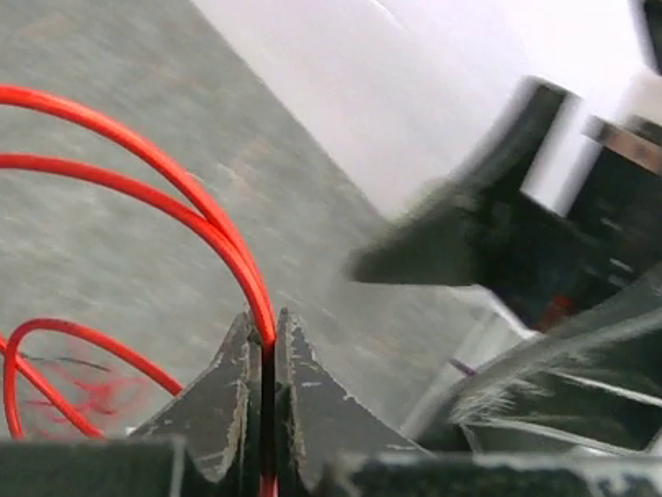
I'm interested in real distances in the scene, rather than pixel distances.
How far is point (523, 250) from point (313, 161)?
0.526 metres

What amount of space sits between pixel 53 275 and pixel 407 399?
14.15 inches

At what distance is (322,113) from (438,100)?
6.21 inches

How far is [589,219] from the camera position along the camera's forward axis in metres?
0.283

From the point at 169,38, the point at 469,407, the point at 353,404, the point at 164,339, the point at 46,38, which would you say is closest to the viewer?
the point at 353,404

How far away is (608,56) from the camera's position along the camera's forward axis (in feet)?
2.219

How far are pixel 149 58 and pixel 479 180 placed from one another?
1.801 feet

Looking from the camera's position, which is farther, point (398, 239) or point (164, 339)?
point (164, 339)

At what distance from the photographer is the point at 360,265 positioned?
0.284 meters

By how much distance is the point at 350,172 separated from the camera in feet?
2.754

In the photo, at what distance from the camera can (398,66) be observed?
787 millimetres

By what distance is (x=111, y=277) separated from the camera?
511mm

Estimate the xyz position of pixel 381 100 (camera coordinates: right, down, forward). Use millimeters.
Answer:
(62, -185, 810)

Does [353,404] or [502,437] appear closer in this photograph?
[353,404]

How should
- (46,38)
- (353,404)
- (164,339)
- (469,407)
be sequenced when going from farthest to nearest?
(46,38) > (164,339) > (469,407) > (353,404)

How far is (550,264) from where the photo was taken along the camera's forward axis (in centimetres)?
28.8

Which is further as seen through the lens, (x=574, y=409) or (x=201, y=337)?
(x=201, y=337)

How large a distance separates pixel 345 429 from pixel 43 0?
2.367 ft

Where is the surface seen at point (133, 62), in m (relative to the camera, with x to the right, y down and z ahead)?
(-0.220, -0.206, 0.696)

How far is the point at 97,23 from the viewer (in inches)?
27.51

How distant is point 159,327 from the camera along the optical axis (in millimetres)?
510

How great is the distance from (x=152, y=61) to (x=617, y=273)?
598mm

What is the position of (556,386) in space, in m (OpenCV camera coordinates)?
(0.074, 0.046, 0.219)
